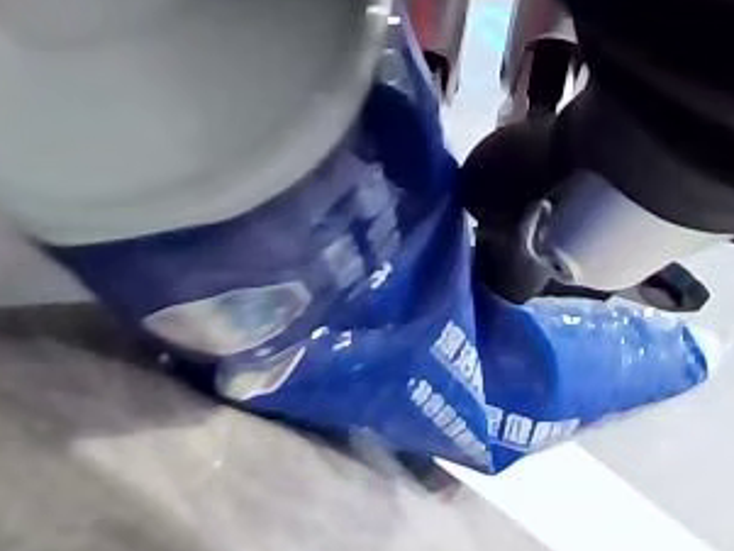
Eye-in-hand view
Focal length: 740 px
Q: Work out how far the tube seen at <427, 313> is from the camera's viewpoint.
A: 9.4 cm
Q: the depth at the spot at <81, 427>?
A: 7.8 cm
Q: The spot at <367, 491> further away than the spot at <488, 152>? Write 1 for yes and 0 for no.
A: 1
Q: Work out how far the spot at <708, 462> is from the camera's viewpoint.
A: 55.5 cm
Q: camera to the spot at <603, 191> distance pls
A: 6.6 cm
